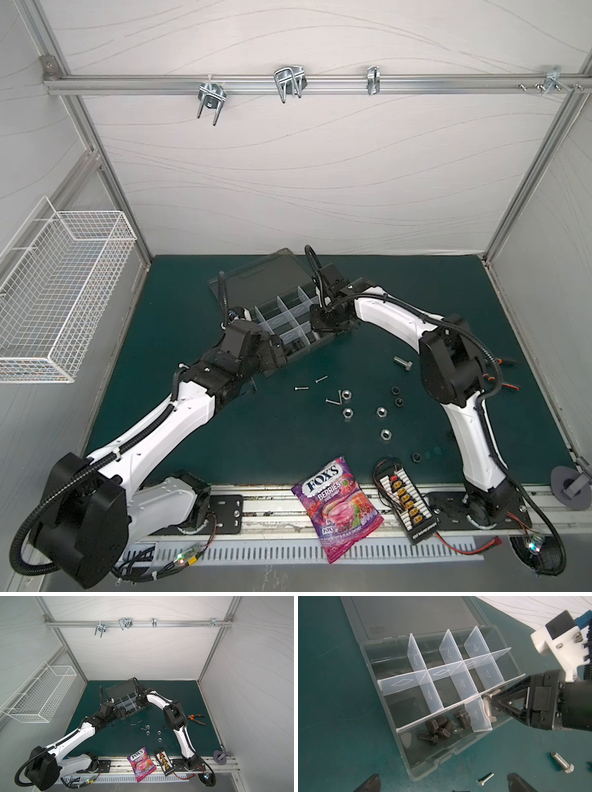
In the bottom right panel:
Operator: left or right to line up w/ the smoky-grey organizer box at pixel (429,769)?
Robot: In the photo, the smoky-grey organizer box at pixel (429,769) is found to the left of the gripper.
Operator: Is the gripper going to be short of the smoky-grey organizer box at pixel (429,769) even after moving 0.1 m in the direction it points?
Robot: No
